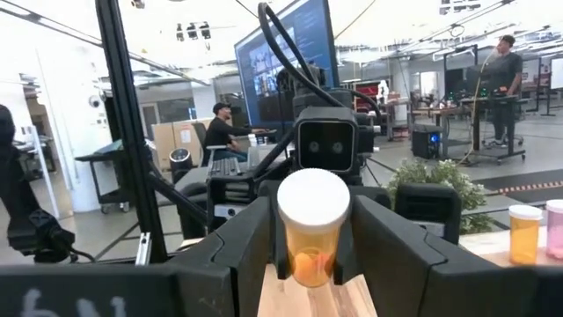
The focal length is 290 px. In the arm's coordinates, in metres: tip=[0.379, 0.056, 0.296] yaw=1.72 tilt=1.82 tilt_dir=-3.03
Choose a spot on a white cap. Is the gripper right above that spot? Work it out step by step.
White cap: at (313, 193)
Spot straight below the gripper: (313, 208)
Gap right in the picture ≈ 0.001 m
Gap up in the picture ≈ -0.002 m
Picture right, in the arm's axes = (cos(yaw), sin(yaw)) = (cos(1.72), sin(1.72)) = (-0.149, 0.989)
Picture up, in the arm's axes = (-sin(yaw), cos(yaw)) = (-0.989, -0.149)
Move = gap right × picture right + gap up × picture up = 0.001 × (-0.149, 0.989) + (-0.002) × (-0.989, -0.149) = (0.002, 0.001) m
Goal = tip + move = (0.379, 0.056) + (0.002, 0.001) = (0.381, 0.057) m
Length of the move = √(0.002² + 0.001²) = 0.002 m
Lined up (within 0.02 m)? 0.002 < 0.02, so yes
